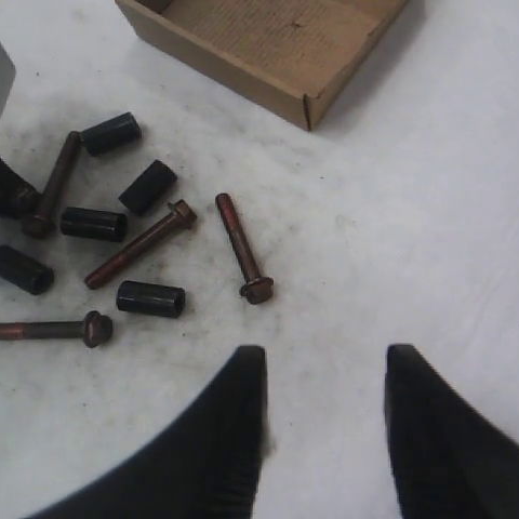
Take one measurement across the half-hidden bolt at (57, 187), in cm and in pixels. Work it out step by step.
True size ≈ 6.7 cm
Opposite edges: (31, 236), (80, 147)
Size in the image = √((80 − 31)² + (236 − 147)²) = 102 px
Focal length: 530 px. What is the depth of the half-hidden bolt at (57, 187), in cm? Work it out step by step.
Distance from the camera = focal length × true size ÷ size in the image = 530 × 6.7 ÷ 102 = 34.8 cm
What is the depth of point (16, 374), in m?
0.306
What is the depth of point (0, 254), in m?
0.314
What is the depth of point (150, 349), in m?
0.309
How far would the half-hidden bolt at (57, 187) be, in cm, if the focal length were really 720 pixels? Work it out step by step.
Distance from the camera = focal length × true size ÷ size in the image = 720 × 6.7 ÷ 102 = 47.3 cm
